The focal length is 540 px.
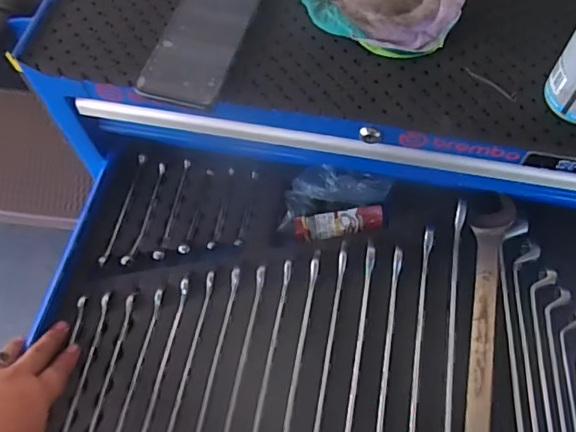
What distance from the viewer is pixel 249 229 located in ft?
1.993

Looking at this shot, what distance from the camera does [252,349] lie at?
1.788ft

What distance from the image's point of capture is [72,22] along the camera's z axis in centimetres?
53.6

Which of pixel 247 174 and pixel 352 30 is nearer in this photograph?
pixel 352 30

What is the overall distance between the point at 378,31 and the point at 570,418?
41.1cm

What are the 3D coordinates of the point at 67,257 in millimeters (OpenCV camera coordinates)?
(-232, 44, 590)

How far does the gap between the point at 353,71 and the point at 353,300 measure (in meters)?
0.232

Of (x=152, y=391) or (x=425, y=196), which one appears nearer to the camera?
(x=152, y=391)

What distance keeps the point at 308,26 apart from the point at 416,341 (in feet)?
1.084

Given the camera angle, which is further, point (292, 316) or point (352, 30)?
point (292, 316)

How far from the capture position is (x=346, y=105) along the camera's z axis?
0.485 m

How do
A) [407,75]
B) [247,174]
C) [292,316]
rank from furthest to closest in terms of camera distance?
[247,174], [292,316], [407,75]

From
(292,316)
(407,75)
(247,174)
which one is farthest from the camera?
(247,174)

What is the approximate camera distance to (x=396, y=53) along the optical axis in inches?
19.83

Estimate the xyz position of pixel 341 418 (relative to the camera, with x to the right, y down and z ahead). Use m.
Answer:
(0.051, 0.190, 0.512)

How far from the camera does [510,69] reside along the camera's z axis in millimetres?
496

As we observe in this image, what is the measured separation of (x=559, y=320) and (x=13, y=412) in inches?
19.84

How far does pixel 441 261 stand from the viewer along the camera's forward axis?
1.871 feet

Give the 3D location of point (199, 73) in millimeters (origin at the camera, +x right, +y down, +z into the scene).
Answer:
(-79, -128, 487)

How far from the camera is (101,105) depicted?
0.572 metres

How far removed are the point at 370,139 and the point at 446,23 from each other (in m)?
0.133

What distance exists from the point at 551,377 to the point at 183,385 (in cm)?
35.9

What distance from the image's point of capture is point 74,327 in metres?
0.560
